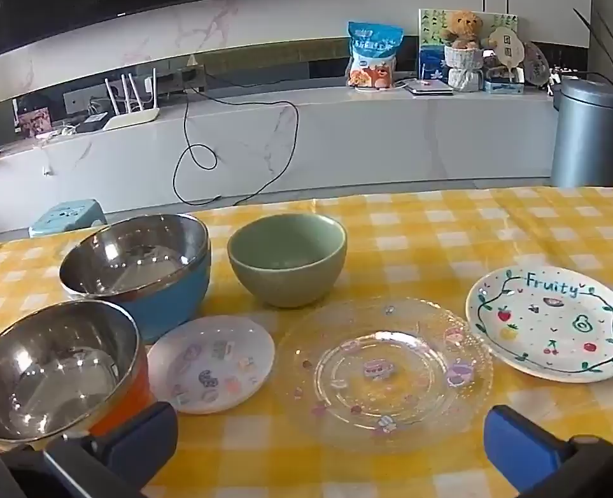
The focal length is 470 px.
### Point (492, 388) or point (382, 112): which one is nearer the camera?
point (492, 388)

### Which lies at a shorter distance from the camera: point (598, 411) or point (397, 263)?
point (598, 411)

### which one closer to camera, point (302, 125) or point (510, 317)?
point (510, 317)

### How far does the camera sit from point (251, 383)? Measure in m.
0.315m

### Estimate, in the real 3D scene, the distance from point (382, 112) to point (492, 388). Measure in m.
1.318m

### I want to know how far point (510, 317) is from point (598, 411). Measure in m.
0.107m

